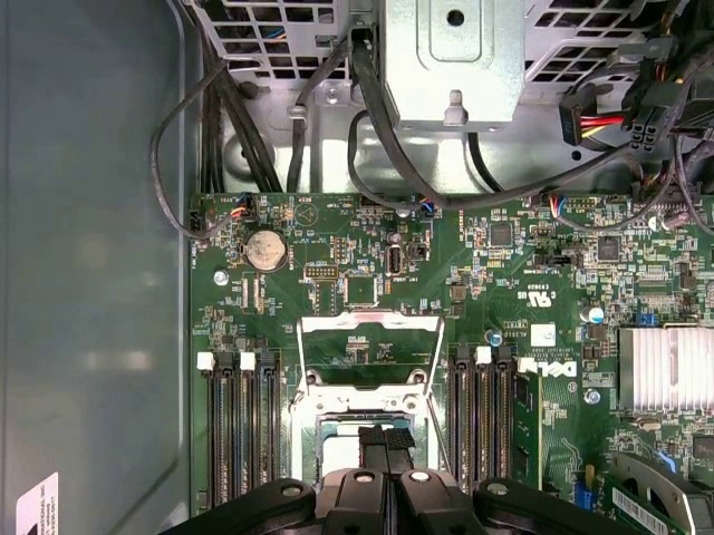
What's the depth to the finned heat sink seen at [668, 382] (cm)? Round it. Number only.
22

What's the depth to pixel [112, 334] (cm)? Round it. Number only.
16

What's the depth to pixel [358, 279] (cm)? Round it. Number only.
23

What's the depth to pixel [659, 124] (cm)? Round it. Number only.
14

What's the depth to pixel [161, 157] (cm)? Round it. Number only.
20

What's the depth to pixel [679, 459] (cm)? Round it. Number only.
23

